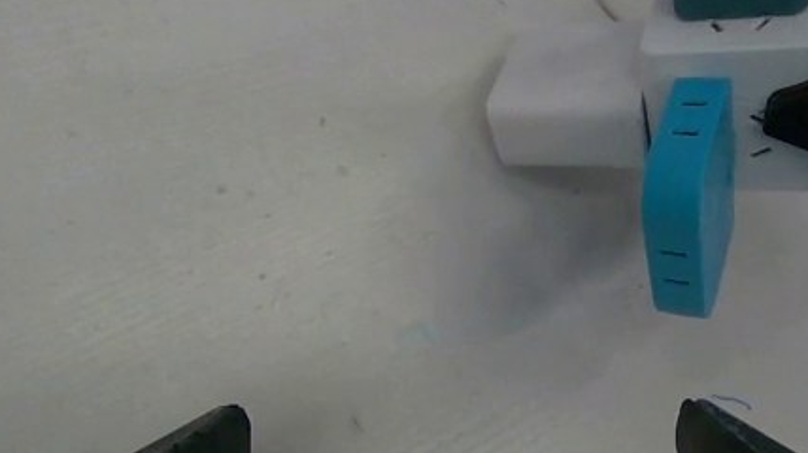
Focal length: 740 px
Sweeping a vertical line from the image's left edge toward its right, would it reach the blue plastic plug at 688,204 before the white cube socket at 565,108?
no
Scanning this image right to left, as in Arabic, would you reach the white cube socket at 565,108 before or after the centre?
before
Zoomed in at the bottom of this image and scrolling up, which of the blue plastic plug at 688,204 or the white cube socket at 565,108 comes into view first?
the blue plastic plug
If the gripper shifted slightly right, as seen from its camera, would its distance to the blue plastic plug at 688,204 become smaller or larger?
smaller
